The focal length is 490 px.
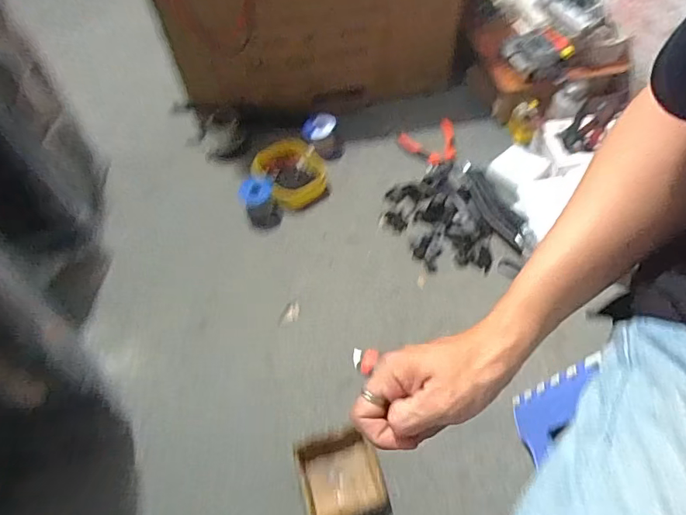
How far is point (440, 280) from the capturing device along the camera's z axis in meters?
0.849

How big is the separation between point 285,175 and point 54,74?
1.688 ft

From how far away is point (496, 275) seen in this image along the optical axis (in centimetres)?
84.6

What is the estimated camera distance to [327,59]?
1.043m

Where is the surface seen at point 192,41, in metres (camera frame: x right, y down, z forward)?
(-0.289, -0.414, 0.936)

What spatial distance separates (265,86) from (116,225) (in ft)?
1.389

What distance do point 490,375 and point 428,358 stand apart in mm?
43

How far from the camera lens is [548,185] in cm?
88.5

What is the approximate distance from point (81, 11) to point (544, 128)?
61.44 inches

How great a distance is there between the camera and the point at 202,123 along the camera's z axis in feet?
3.522

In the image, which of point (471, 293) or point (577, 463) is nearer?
point (577, 463)

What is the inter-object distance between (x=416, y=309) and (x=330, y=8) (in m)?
0.607

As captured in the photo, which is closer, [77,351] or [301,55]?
[77,351]

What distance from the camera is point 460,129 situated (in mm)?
1030

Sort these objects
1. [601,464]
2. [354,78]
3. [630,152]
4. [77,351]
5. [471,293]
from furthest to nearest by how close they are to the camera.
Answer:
[354,78] → [471,293] → [77,351] → [630,152] → [601,464]

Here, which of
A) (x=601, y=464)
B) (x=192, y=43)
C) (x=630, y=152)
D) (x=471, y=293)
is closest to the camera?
(x=601, y=464)

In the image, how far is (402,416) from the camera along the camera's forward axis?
340mm

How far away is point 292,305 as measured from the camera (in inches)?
32.84

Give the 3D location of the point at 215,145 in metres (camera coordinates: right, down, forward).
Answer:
(-0.271, -0.238, 1.037)

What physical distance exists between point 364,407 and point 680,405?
0.196 meters

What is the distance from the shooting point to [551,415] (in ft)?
1.978

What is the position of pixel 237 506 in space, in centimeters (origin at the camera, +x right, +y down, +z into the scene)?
(-14.1, 33.3, 65.4)

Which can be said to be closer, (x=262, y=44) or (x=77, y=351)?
(x=77, y=351)
